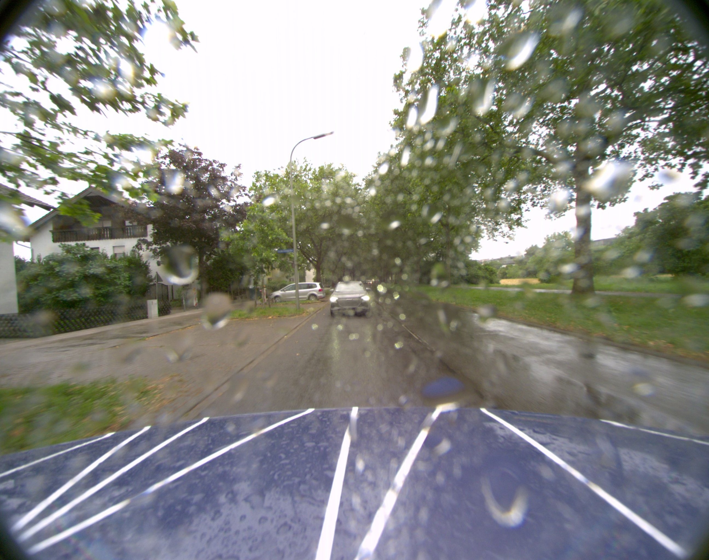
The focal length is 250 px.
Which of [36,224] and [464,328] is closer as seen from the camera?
[464,328]

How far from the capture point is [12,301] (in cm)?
1179

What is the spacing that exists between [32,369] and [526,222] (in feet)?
104

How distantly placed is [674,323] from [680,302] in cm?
581

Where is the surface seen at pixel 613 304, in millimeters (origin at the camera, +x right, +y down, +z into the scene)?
(9532, 812, 9224)

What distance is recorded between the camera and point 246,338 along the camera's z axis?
801 centimetres

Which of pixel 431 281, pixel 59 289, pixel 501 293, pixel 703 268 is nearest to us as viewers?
pixel 59 289

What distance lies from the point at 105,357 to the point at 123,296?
27.4 feet

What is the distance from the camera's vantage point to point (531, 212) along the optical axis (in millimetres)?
15155

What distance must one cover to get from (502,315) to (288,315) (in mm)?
9267

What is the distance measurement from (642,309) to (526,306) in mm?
3399

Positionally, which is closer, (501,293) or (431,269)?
(501,293)

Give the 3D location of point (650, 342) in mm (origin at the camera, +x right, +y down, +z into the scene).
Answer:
(6148, 1242, 5193)

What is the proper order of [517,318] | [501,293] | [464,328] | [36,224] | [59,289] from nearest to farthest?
1. [464,328]
2. [517,318]
3. [59,289]
4. [501,293]
5. [36,224]

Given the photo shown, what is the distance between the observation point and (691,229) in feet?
59.7

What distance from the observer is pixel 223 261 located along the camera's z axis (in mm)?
21852

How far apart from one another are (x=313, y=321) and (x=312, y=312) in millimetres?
3112

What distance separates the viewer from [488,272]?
48457mm

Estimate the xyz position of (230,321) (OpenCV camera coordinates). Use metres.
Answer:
(-5.87, 1.81, 11.65)

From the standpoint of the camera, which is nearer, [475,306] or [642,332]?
[642,332]

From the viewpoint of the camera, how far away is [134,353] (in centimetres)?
660

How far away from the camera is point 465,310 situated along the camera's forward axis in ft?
41.1

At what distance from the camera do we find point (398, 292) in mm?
32045
